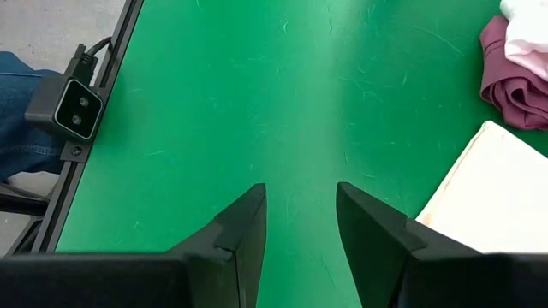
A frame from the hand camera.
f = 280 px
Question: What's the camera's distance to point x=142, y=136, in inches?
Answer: approx. 10.7 in

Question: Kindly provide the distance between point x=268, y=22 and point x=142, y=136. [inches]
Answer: approx. 7.4 in

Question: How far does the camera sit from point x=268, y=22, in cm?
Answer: approx. 32.2 cm

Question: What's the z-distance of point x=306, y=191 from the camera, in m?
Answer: approx. 0.259 m

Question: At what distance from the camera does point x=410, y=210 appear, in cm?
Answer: approx. 25.5 cm

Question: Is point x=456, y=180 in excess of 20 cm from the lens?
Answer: yep

